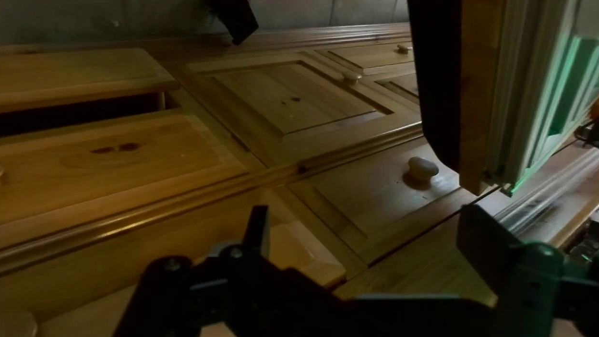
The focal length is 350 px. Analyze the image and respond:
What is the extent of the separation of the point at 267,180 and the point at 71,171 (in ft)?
0.734

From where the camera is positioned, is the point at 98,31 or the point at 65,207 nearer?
the point at 65,207

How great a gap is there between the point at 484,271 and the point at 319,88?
0.651 meters

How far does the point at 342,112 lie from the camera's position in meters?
0.667

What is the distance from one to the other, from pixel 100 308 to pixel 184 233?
0.102 meters

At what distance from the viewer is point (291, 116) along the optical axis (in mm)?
627

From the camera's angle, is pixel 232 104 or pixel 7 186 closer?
pixel 7 186

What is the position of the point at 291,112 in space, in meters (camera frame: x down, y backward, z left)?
(-0.103, -0.642, 0.015)

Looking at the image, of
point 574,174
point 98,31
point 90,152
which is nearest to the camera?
point 90,152

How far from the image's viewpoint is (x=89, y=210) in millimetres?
359

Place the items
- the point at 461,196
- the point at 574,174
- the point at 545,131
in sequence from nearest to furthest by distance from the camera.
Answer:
the point at 545,131 → the point at 461,196 → the point at 574,174

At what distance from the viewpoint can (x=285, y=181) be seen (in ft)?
1.522

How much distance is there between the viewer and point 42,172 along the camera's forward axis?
1.279 feet

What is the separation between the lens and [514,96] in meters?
0.286

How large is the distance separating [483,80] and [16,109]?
0.554 metres

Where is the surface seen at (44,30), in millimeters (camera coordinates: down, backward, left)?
(-273, -699, 505)

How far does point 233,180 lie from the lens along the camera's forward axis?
1.418 feet

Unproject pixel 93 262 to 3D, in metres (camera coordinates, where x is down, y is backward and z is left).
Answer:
(0.084, -0.313, 0.183)

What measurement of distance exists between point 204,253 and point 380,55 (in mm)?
816

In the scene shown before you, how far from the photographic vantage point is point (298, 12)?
1.043 meters

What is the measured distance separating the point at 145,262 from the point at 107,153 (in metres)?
0.182

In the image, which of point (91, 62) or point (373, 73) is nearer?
point (91, 62)

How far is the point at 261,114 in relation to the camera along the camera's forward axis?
61.9cm
